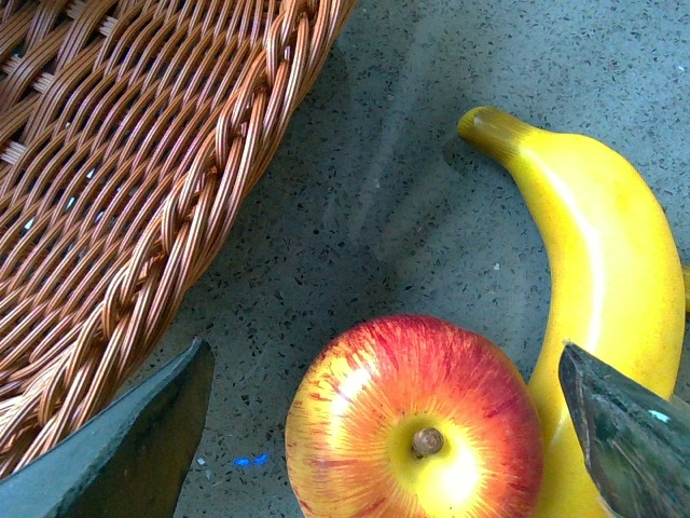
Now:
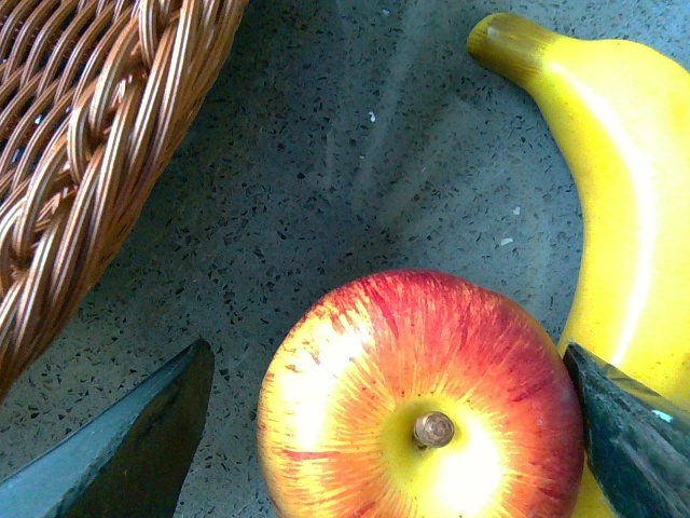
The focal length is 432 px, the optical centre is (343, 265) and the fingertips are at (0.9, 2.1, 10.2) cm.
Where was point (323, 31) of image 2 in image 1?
[339, 111]
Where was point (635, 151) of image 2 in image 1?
[589, 227]
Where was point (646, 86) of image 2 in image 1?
[597, 174]
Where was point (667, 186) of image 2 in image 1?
[613, 256]
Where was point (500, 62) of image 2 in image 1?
[484, 144]
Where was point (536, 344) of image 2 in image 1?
[503, 373]
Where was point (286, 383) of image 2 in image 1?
[312, 408]
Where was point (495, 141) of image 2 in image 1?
[479, 208]
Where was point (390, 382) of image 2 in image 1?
[394, 404]
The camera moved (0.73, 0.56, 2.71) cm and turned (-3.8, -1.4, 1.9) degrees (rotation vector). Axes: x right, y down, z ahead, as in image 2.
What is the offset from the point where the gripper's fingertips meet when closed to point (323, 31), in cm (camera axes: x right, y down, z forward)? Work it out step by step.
Same point in image 1: (339, 111)
Lens distortion: small
Corrected for the turn = (339, 111) rotated by (3.8, 1.4, -1.9) degrees = (344, 78)
Disparity in y = 78 - 31 = 47 px
Pixels from centre = 78 - 265 = -187 px
Depth = (focal length × move down - pixels from centre × move ahead) / disparity = (432 × 0.56 - (-187) × 2.71) / 47 = (241.92 - (-506.77)) / 47 = 748.69 / 47 = 15.9 cm
Right of the camera = (x - centre x) × depth / focal length = (323 - 343) × 15.9 / 432 = -0.7 cm
Down from the camera = (y - centre y) × depth / focal length = (31 - 265) × 15.9 / 432 = -8.6 cm
From the fingertips = (right, down, depth) - fingertips = (-0.7, -8.6, 15.9) - (0.9, 2.1, 10.2) = (-1.6, -10.7, 5.7) cm
Between the fingers? no
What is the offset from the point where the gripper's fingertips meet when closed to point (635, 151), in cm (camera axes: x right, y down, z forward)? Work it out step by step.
Same point in image 1: (589, 227)
Lens distortion: small
Corrected for the turn = (589, 227) rotated by (3.8, 1.4, -1.9) degrees = (604, 189)
Disparity in y = 189 - 151 = 38 px
Pixels from centre = 189 - 265 = -76 px
Depth = (focal length × move down - pixels from centre × move ahead) / disparity = (432 × 0.56 - (-76) × 2.71) / 38 = (241.92 - (-205.96)) / 38 = 447.88 / 38 = 11.8 cm
Right of the camera = (x - centre x) × depth / focal length = (635 - 343) × 11.8 / 432 = 8.0 cm
Down from the camera = (y - centre y) × depth / focal length = (151 - 265) × 11.8 / 432 = -3.1 cm
From the fingertips = (right, down, depth) - fingertips = (8.0, -3.1, 11.8) - (0.9, 2.1, 10.2) = (7.1, -5.2, 1.6) cm
Between the fingers? no
